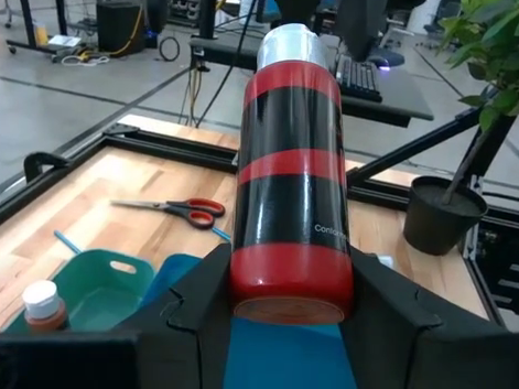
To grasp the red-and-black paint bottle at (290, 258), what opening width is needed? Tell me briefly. 0.029 meters wide.
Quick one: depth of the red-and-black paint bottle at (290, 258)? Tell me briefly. Close to 0.079 meters.
